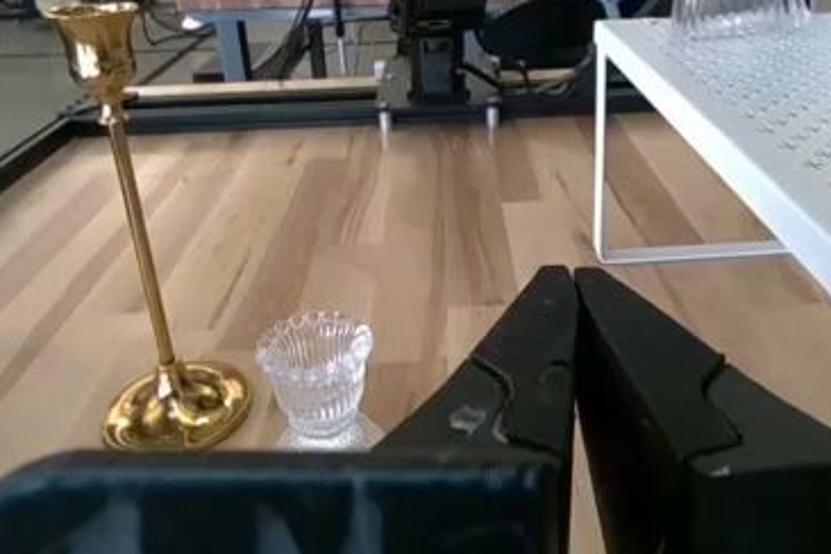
the tall gold holder @ [180, 407] relative to gripper (centimeters; count right and down and forward as positive) ... -16.3, 15.8, 18.9
